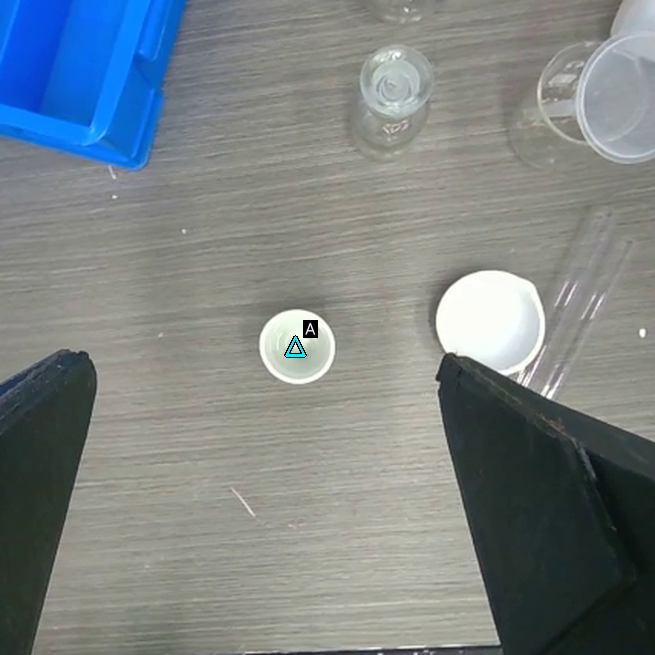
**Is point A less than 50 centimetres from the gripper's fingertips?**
yes

